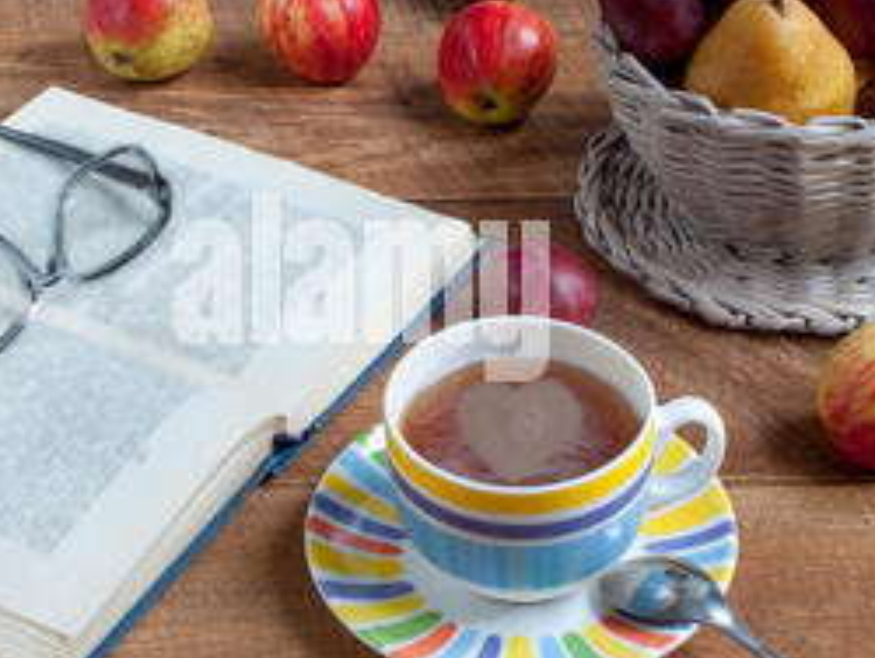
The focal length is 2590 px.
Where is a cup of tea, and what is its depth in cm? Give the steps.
Pixel: (533, 453)
Endpoints: (386, 442), (719, 463)
Apparent size = √((719 - 386)² + (463 - 442)²) = 334 px
True size ≈ 10.5 cm
Distance = focal length · true size / apparent size = 2590 · 10.5 / 334 = 81.4 cm
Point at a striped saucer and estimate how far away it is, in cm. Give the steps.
Pixel: (474, 621)
Endpoints: (313, 572), (726, 586)
Apparent size = √((726 - 313)² + (586 - 572)²) = 413 px
True size ≈ 13.1 cm
Distance = focal length · true size / apparent size = 2590 · 13.1 / 413 = 82.2 cm
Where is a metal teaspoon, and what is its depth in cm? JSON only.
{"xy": [712, 607], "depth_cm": 81.0}
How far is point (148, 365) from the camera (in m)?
0.903
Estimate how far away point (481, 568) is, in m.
0.804
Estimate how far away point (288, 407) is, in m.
0.887
